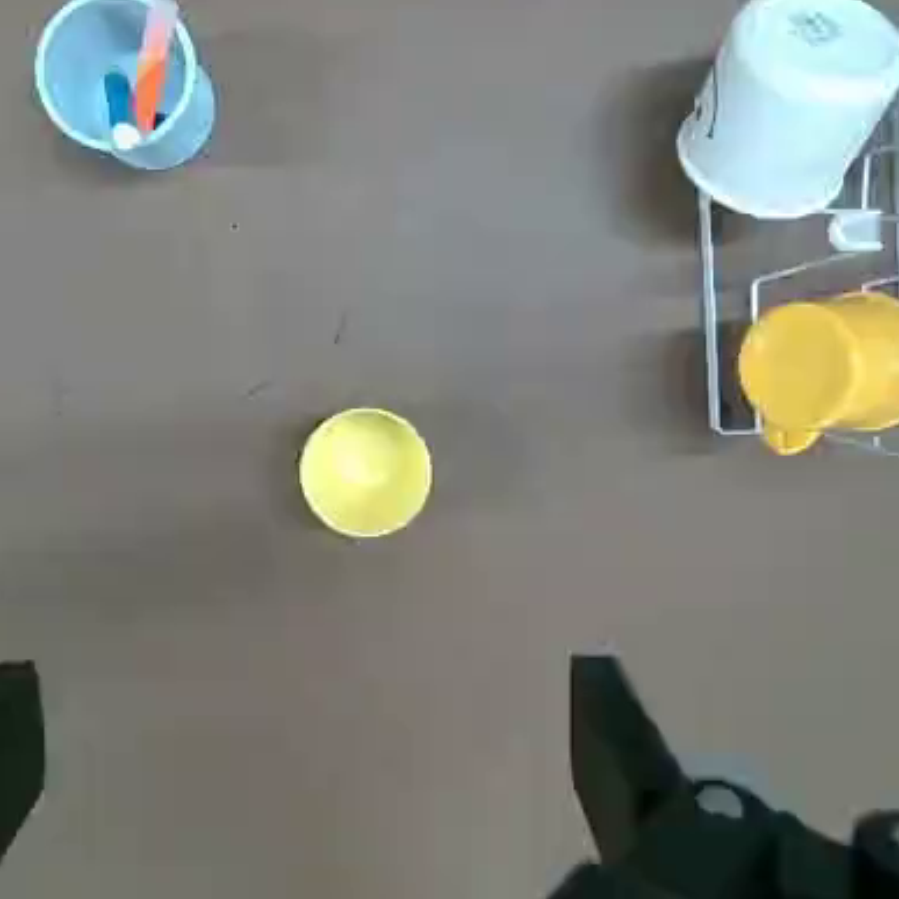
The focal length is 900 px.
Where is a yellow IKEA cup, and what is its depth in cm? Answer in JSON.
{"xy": [849, 361], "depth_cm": 43.6}
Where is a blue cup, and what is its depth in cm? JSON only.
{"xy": [94, 36], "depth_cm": 52.9}
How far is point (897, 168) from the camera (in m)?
0.588
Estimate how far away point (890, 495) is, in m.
0.600
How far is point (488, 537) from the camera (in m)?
0.608
